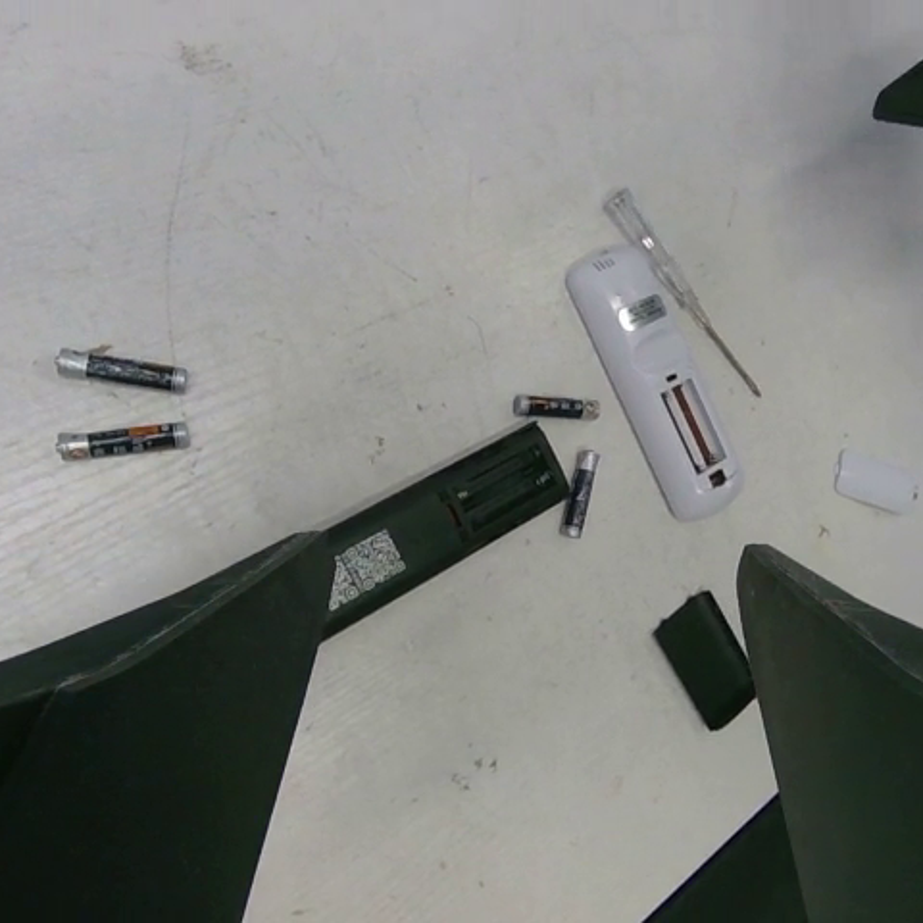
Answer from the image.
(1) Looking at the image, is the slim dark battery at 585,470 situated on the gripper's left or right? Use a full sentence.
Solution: Relative to my fingers, the slim dark battery at 585,470 is on my right.
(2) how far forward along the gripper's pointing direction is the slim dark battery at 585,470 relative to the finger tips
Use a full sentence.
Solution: The forward distance from the fingertips along the gripper's axis to the slim dark battery at 585,470 is 14.9 centimeters.
